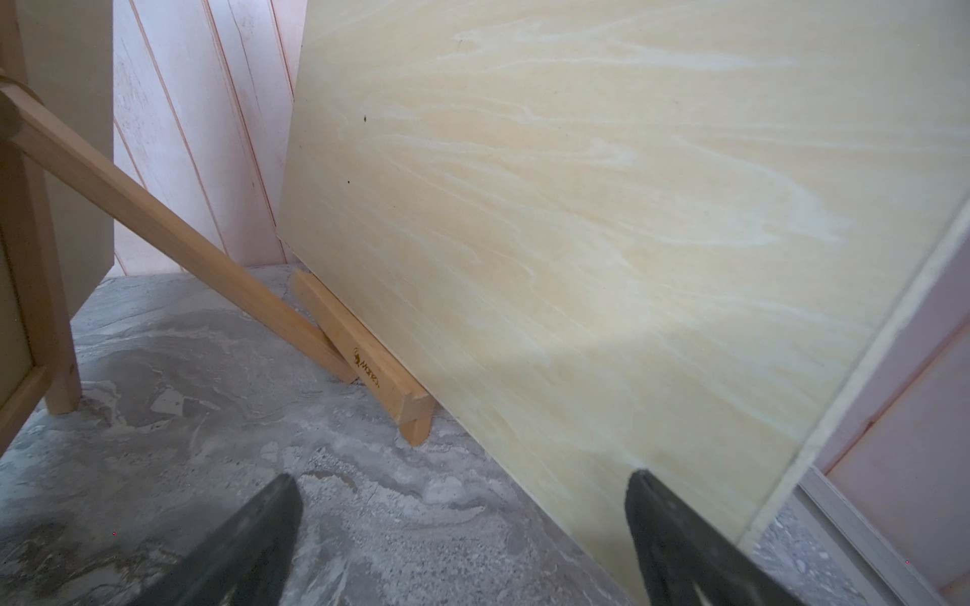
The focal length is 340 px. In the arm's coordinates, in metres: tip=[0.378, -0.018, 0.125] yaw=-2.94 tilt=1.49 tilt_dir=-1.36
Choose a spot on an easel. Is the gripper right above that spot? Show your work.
Easel: pixel (92, 173)
Where the gripper would land: below the image
Offset right in the image ≈ -0.179 m
Offset up in the image ≈ 0.111 m
Image right, in the arm's axes = (cos(yaw), sin(yaw)) = (cos(-2.94), sin(-2.94)) = (-0.980, -0.200)
Image up, in the arm's axes = (-sin(yaw), cos(yaw)) = (0.200, -0.980)
Move = offset right × image right + offset up × image up = -0.179 × (-0.980, -0.200) + 0.111 × (0.200, -0.980) = (0.198, -0.073) m
New position = tip + move = (0.378, -0.018) + (0.198, -0.073) = (0.576, -0.091) m
Distance to move = √(0.198² + (-0.073)²) = 0.211 m
Lined up (within 0.02 m)? 0.211 ≥ 0.02, so no
